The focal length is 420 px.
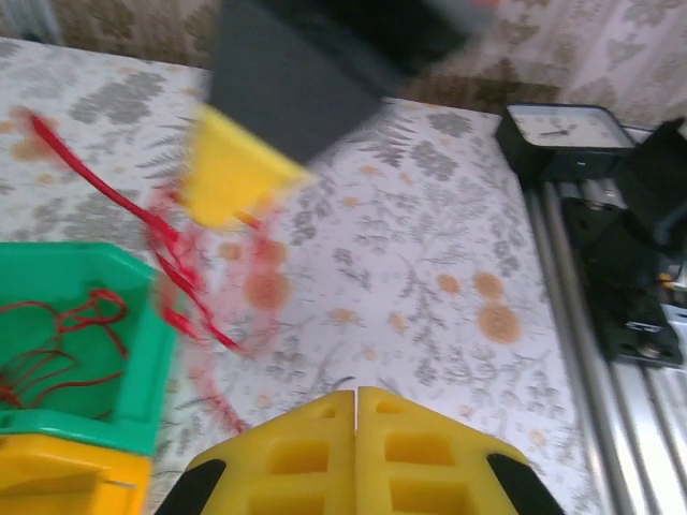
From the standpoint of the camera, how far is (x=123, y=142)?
0.456 metres

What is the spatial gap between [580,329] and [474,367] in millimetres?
114

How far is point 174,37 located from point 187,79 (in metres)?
0.114

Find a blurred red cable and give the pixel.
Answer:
(161, 241)

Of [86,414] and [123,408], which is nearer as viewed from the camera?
[123,408]

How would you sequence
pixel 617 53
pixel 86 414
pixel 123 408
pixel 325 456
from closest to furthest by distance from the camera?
pixel 325 456, pixel 123 408, pixel 86 414, pixel 617 53

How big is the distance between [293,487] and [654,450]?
14.14 inches

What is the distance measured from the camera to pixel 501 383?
327mm

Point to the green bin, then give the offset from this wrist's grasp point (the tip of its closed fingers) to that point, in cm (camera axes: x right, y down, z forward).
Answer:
(140, 354), offset (-13.4, 2.7, 17.1)

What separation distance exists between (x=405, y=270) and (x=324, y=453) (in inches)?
12.72

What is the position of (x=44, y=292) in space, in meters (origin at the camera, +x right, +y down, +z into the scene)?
(-0.211, 0.024, 0.288)

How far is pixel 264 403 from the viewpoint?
29.7 centimetres

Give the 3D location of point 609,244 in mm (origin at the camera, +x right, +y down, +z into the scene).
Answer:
(239, -13, 377)

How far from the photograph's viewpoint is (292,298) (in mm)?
355

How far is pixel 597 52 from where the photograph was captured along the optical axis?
54.7cm

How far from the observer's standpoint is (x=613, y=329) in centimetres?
36.1

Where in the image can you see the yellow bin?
(64, 477)

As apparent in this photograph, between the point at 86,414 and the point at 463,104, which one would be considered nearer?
the point at 86,414

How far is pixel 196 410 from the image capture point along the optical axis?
288 mm

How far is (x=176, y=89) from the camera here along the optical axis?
531mm
